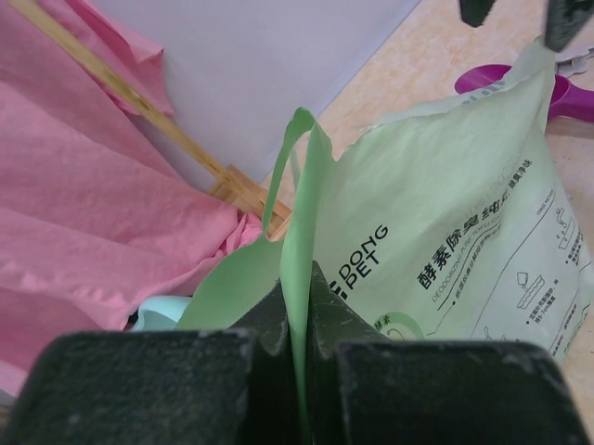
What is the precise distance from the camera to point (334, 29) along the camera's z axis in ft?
2.120

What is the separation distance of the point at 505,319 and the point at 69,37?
44.1cm

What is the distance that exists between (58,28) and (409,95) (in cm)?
45.3

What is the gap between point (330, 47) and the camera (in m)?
0.657

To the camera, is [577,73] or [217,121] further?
[217,121]

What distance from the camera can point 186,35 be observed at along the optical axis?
0.535m

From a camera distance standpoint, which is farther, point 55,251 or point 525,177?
point 55,251

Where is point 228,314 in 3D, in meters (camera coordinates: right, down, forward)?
(-0.033, 0.042, 0.166)

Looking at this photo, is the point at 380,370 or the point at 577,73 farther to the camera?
the point at 577,73

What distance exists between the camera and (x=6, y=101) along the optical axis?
1.151ft

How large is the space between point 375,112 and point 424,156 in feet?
1.453

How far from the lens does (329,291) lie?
10.9 cm

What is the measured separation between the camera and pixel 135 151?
0.496 meters

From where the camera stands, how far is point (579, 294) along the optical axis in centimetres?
23.2

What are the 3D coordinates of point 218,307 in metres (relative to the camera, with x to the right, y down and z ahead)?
(-0.038, 0.039, 0.167)

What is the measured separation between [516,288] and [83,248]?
36.9cm

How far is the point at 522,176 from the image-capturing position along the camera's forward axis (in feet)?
0.700
